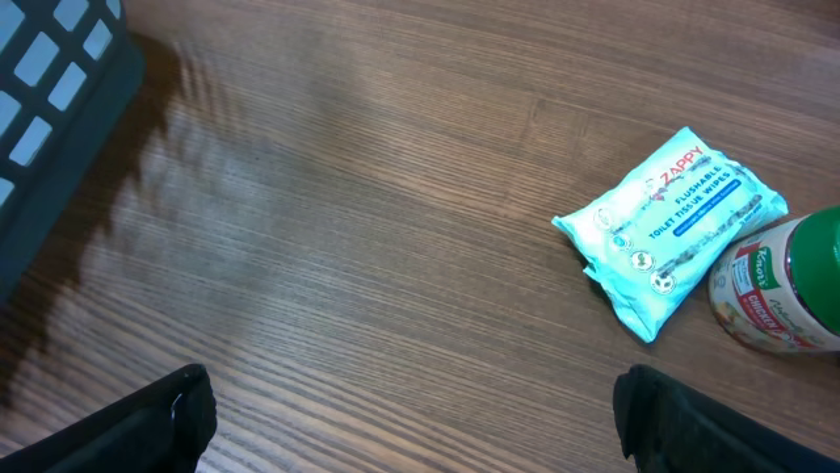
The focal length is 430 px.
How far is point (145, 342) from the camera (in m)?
0.248
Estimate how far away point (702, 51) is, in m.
0.316
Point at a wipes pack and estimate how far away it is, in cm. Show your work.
Pixel: (651, 234)
Opposite edges: (600, 282), (729, 159)
Span in pixels = sqrt((729 - 600)^2 + (282 - 159)^2) = 178 px
Actual span ≈ 10.7 cm
Depth = focal length * actual span / span in pixels = 430 * 10.7 / 178 = 25.8 cm
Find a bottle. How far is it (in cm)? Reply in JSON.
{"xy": [775, 280], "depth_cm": 20.5}
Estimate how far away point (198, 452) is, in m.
0.091
